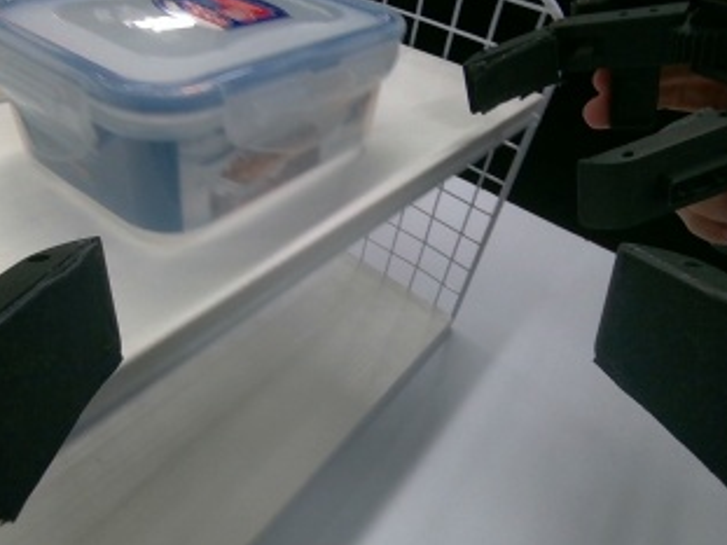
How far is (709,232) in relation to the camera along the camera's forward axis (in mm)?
237

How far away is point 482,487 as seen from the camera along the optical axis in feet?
1.083

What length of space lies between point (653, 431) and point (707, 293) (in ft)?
1.211

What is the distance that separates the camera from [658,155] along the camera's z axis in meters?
0.140

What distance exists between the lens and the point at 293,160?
0.175 m

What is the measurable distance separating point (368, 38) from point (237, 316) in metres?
0.103

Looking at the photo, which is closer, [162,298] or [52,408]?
[52,408]

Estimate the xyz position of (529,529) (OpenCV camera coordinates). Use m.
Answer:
(0.100, 0.156, 0.314)

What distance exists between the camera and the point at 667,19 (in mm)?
200

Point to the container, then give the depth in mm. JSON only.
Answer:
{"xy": [181, 97], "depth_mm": 125}

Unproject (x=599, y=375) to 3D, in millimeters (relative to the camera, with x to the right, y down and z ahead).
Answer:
(188, 82, 421)

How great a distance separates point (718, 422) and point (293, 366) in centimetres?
29.9

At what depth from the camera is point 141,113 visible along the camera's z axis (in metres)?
0.124

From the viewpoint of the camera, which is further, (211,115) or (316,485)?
(316,485)

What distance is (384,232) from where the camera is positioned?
1.645 feet

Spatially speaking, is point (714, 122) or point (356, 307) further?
point (356, 307)

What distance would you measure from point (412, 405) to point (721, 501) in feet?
0.689

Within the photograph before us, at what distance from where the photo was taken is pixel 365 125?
0.673 feet
